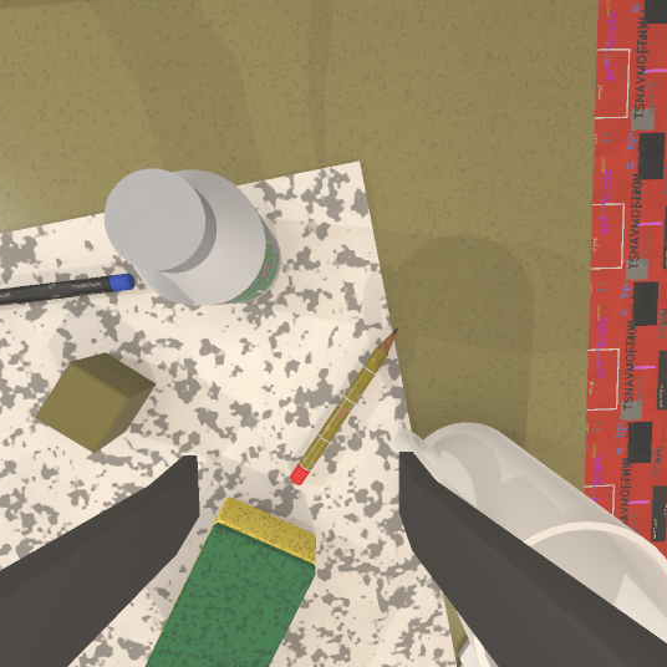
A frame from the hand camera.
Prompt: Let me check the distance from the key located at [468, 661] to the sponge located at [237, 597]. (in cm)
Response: They're about 16.9 centimetres apart.

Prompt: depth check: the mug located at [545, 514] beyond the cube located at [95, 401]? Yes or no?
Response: no

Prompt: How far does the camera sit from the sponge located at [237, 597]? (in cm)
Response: Roughly 21.5 centimetres from the viewpoint.

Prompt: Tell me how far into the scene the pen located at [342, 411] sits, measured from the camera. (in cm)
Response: About 23.3 centimetres from the camera.

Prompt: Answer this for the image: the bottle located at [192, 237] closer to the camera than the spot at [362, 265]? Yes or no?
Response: yes

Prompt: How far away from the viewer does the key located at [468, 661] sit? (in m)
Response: Its depth is about 0.260 metres.

